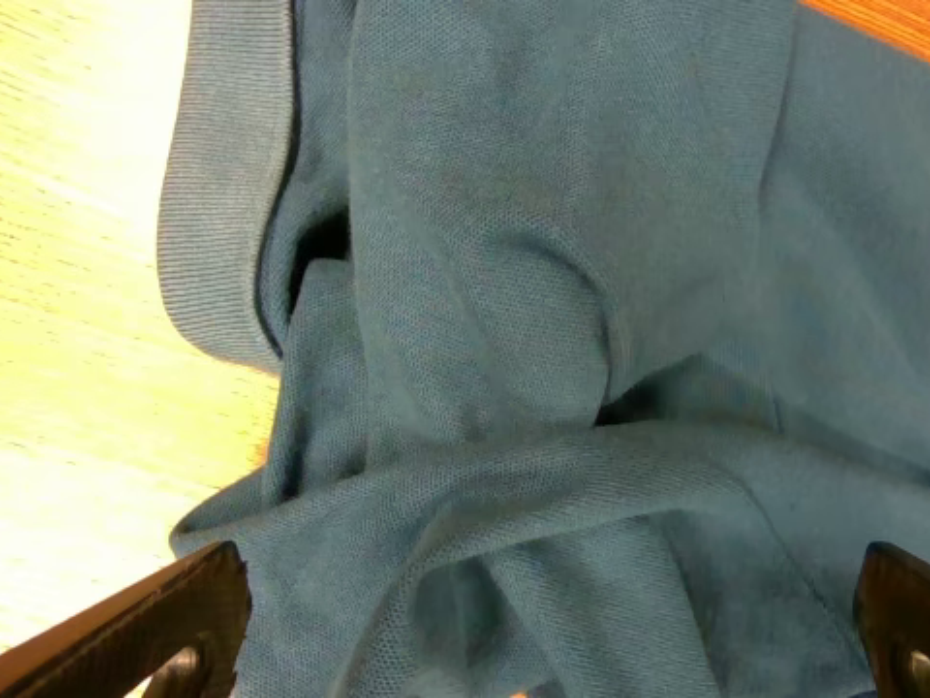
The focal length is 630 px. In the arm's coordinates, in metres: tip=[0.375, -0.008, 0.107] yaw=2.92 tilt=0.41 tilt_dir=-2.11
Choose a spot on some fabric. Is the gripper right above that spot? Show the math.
Fabric: at (704, 309)
Spot straight below the gripper: (509, 429)
Error right in the picture ≈ 0.056 m
Error up in the picture ≈ 0.039 m
Picture right, in the arm's axes = (cos(yaw), sin(yaw)) = (cos(2.92), sin(2.92)) = (-0.976, 0.220)
Picture up, in the arm's axes = (-sin(yaw), cos(yaw)) = (-0.220, -0.976)
Move = error right * picture right + error up * picture up = 0.056 * (-0.976, 0.220) + 0.039 * (-0.220, -0.976) = (-0.063, -0.026) m
Target = tip + move = (0.375, -0.008) + (-0.063, -0.026) = (0.312, -0.034) m
Distance to move = sqrt((-0.063)^2 + (-0.026)^2) = 0.068 m
Lined up (within 0.02 m)? 0.068 >= 0.02, so no
